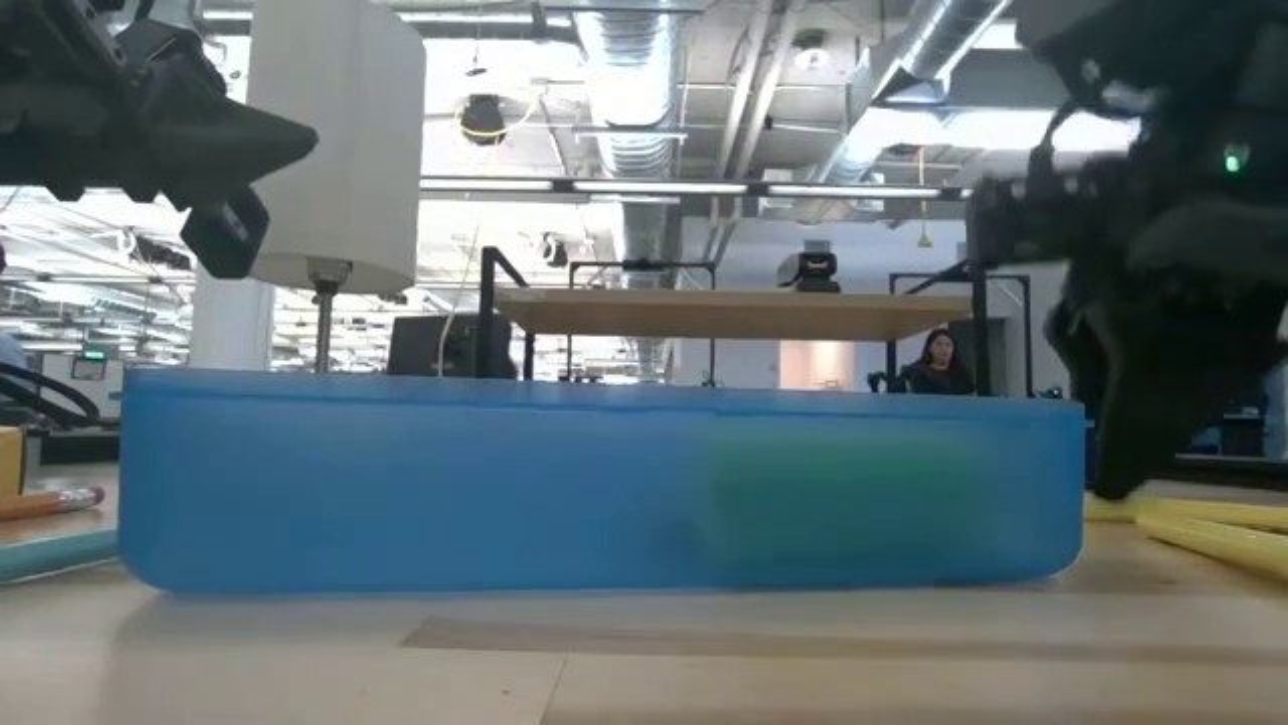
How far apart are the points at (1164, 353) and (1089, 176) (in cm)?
7.5
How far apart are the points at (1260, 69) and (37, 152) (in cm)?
56.7
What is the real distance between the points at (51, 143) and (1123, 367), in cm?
51.8
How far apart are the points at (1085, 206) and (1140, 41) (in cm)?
6.0
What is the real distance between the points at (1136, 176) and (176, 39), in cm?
50.6
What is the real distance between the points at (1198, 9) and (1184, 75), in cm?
2.7
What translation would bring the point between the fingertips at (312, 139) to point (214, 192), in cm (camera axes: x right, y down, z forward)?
-5.6, 3.1, -0.2
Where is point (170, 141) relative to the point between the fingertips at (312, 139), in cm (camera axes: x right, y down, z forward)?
-5.9, 1.2, -3.3
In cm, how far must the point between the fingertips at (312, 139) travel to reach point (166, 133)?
7.0
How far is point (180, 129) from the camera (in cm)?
34.9
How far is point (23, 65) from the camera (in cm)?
37.7
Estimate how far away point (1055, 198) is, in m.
0.26
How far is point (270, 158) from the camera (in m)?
0.37
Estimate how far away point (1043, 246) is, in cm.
28.8
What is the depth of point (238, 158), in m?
0.38
